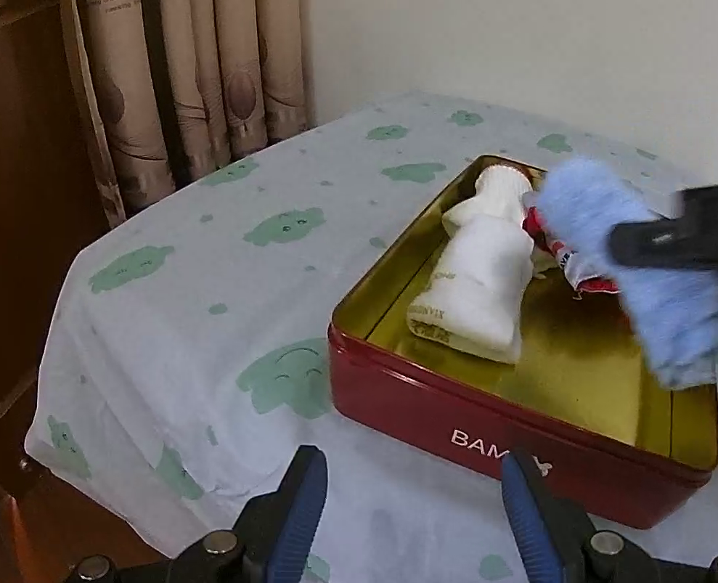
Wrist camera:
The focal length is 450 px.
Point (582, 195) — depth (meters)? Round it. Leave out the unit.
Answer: 0.18
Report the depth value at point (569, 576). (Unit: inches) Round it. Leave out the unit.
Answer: 2
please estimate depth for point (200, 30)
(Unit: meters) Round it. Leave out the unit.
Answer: 0.61
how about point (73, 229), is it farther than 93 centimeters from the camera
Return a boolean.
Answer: False
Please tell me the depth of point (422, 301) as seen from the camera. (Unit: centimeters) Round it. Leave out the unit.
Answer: 23
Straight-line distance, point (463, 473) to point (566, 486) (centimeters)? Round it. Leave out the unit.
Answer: 5
